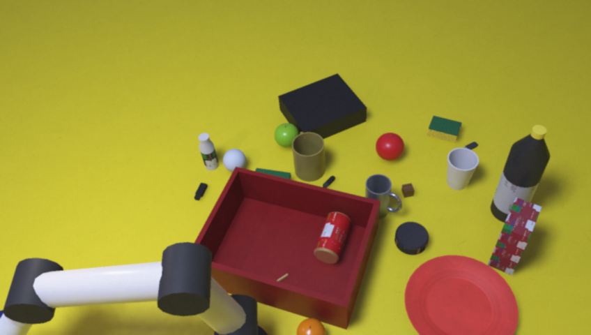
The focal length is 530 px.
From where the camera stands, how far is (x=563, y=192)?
146.1 centimetres

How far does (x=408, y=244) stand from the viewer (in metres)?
1.351

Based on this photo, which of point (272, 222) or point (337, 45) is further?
point (337, 45)

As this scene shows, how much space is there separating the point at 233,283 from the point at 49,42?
1.377 m

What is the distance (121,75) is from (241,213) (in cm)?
79.0

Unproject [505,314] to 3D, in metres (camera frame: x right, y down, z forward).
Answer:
(0.487, 0.340, 1.238)

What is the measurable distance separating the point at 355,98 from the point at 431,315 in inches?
28.00

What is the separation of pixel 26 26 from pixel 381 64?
1.442 m

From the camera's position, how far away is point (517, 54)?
1843 millimetres

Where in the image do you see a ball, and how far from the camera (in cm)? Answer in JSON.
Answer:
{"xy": [234, 159], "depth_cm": 154.2}

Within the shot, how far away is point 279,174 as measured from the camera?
1.527 meters

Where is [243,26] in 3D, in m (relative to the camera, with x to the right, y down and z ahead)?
(-0.200, -0.542, 2.059)

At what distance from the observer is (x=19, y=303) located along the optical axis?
1005 millimetres

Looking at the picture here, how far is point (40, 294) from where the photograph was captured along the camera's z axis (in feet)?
3.351

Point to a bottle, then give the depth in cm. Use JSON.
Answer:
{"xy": [521, 172], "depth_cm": 125.8}

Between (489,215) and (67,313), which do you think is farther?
(489,215)

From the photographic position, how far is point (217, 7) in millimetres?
2158

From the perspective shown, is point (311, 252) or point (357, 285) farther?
point (311, 252)

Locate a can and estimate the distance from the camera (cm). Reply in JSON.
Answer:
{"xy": [411, 238], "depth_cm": 136.2}

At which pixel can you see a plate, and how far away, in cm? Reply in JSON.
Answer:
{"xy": [460, 299], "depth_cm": 128.0}

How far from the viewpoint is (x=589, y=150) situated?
5.081 feet
